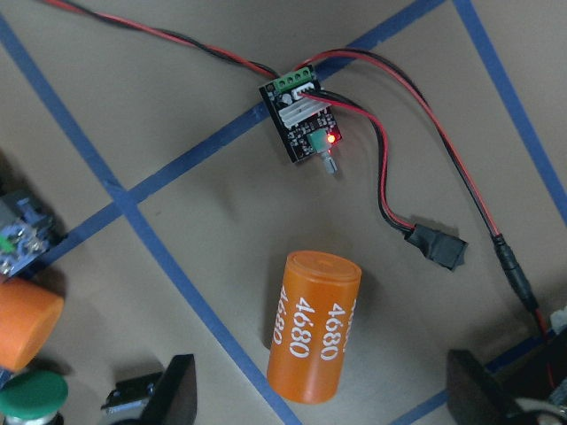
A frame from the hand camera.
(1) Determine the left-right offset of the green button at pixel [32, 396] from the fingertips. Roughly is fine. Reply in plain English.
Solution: From here, 17cm left.
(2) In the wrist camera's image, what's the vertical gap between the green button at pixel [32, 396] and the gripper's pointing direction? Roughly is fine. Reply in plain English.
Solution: Shift 7cm down to line up.
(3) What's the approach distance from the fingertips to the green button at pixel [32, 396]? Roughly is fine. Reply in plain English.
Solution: 8cm in the pointing direction.
